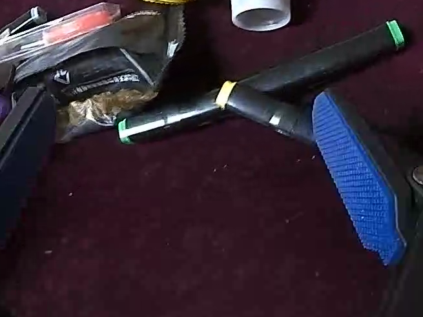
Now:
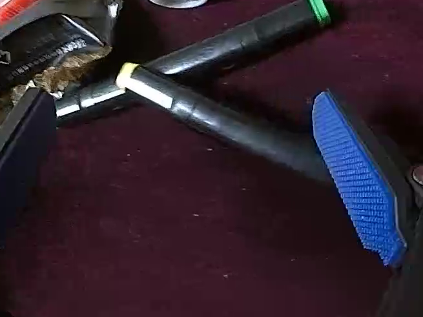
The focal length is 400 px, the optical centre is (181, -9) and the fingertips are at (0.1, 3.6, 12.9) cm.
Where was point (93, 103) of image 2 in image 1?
[180, 119]
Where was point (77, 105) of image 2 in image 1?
[162, 121]
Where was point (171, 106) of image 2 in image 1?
[275, 121]
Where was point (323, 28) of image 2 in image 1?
[399, 51]
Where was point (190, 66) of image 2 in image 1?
[283, 84]
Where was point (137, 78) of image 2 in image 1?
[236, 94]
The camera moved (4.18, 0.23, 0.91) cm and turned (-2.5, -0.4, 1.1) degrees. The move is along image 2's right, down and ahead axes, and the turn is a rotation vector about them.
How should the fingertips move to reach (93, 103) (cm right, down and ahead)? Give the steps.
Match in image 1: (180, 119)
Lens distortion: small
Corrected for the turn = (180, 119) rotated by (2.5, 0.4, -1.1) degrees = (185, 100)
Disparity in x = 185 - 93 = 92 px
Pixels from centre = 185 - 181 = 4 px
Depth = (focal length * move right - pixels from centre * move ahead) / disparity = (400 * 4.18 - 4 * 0.91) / 92 = (1672 - 3.64) / 92 = 1668.36 / 92 = 18.1 cm
Right of the camera ≈ -4.2 cm
Down from the camera ≈ 5.3 cm
Offset = (right, down, depth) - fingertips = (-4.2, 5.3, 18.1) - (0.1, 3.6, 12.9) = (-4.3, 1.7, 5.2) cm
Would the fingertips close on that exact spot? no
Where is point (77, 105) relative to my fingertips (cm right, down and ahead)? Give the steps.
Match in image 1: (162, 121)
Lens distortion: small
Corrected for the turn = (162, 121) rotated by (2.5, 0.4, -1.1) degrees = (167, 102)
Disparity in x = 167 - 77 = 90 px
Pixels from centre = 167 - 181 = -14 px
Depth = (focal length * move right - pixels from centre * move ahead) / disparity = (400 * 4.18 - (-14) * 0.91) / 90 = (1672 - (-12.74)) / 90 = 1684.74 / 90 = 18.7 cm
Right of the camera ≈ -5.2 cm
Down from the camera ≈ 5.6 cm
Offset = (right, down, depth) - fingertips = (-5.2, 5.6, 18.7) - (0.1, 3.6, 12.9) = (-5.3, 2.0, 5.8) cm
Would the fingertips close on that exact spot? no
